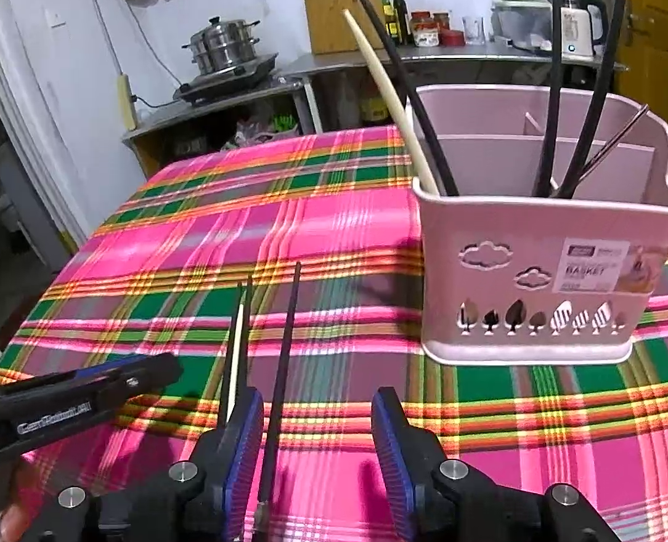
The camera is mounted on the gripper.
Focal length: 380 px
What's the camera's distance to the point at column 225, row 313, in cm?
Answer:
29.6cm.
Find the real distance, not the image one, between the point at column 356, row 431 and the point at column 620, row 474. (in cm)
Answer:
15.5cm.
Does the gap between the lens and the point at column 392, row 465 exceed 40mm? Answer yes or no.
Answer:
Yes.
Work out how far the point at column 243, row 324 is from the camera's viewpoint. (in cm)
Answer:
28.0cm.
